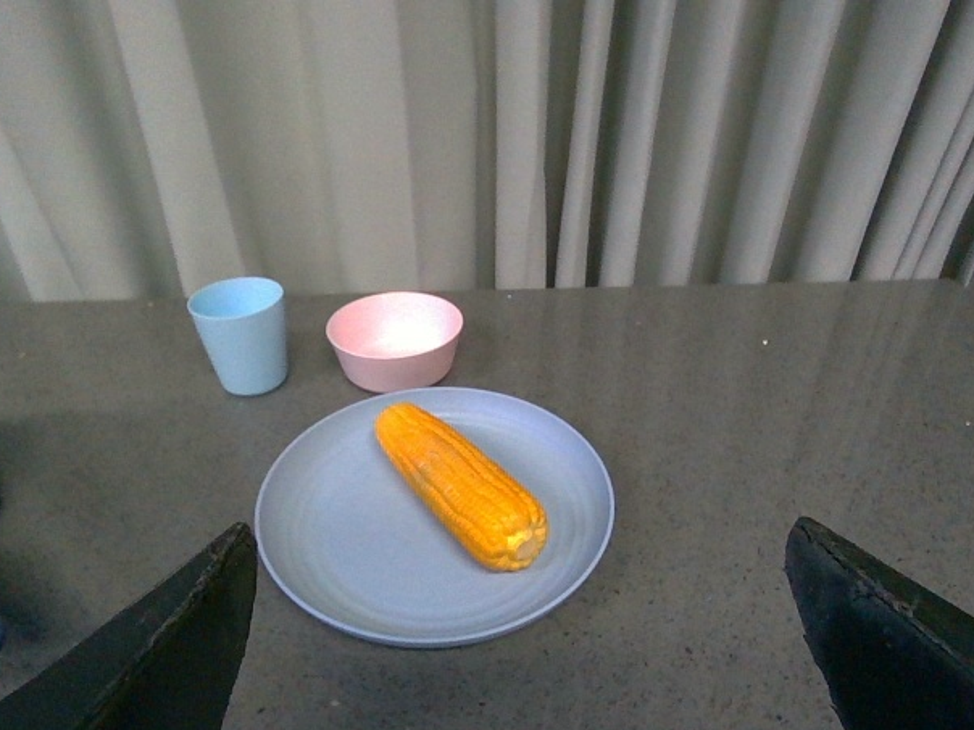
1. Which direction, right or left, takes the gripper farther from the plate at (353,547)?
right
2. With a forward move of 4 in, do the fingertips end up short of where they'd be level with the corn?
yes
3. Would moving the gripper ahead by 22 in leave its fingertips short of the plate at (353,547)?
no
